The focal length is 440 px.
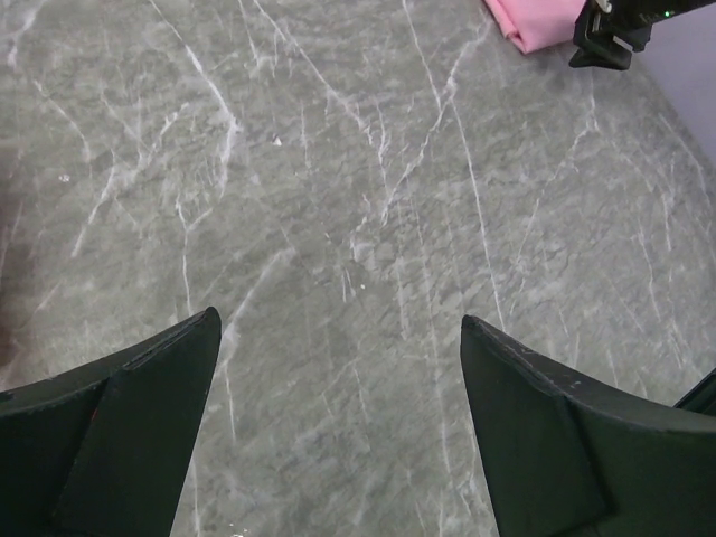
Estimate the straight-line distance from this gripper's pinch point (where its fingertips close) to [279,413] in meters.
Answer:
0.216

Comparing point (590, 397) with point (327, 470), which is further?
point (327, 470)

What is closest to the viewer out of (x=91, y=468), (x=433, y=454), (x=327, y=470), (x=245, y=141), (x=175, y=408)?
(x=91, y=468)

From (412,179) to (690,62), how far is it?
20.15 inches

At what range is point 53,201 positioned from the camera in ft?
1.096

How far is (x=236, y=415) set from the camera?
32.7 cm

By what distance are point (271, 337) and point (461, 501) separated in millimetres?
208

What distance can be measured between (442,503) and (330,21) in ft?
1.622

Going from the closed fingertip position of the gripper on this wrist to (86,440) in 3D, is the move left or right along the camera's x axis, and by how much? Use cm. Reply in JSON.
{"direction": "left", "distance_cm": 4.2}

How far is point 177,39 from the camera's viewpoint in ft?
1.359

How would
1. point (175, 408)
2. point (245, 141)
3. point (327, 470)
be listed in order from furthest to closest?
point (245, 141), point (327, 470), point (175, 408)

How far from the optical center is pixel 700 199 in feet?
1.954

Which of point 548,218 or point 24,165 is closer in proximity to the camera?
point 24,165

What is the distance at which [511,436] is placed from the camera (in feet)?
0.329

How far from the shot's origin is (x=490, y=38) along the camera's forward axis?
562mm

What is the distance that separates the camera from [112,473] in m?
0.086

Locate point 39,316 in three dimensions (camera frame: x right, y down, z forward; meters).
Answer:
(-0.225, 0.032, 0.307)

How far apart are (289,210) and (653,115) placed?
56.7 cm

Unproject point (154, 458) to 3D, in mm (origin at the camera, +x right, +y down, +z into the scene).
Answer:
(-48, 45, 104)

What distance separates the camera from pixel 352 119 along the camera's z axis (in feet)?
1.475

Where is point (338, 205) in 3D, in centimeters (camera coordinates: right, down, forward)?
(-1.7, -6.2, 41.2)

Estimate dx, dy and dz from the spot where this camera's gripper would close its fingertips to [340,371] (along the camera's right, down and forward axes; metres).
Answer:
(-0.007, 0.066, 0.213)

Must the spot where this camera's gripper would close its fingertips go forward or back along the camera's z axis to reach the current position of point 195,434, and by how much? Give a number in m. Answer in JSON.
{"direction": "back", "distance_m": 0.020}

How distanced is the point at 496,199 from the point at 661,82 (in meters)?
0.417

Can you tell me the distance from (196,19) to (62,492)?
470 millimetres

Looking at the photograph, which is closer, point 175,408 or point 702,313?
point 175,408

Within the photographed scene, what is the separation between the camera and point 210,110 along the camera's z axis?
1.317ft
